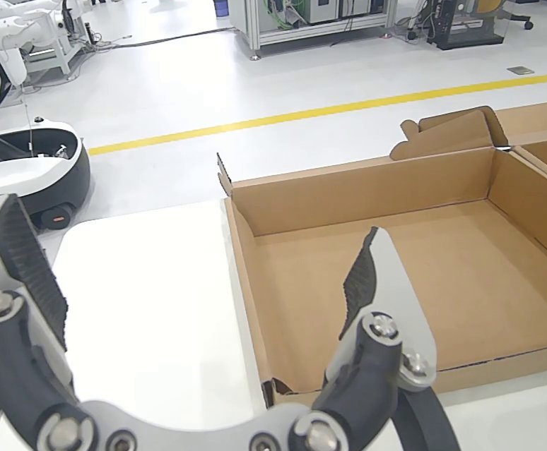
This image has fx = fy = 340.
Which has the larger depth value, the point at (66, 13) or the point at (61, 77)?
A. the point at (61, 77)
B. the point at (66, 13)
A. the point at (61, 77)
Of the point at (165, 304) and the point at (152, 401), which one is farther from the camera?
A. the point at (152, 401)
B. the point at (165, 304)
B. the point at (165, 304)
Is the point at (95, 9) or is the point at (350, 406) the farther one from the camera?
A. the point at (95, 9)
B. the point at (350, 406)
A. the point at (95, 9)
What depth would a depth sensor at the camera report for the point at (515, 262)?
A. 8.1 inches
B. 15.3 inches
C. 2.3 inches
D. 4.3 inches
B. 15.3 inches
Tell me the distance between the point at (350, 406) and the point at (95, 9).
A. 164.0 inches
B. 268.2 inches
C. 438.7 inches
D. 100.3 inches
B. 268.2 inches
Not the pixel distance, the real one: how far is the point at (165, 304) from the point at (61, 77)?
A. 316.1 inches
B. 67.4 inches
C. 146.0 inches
C. 146.0 inches
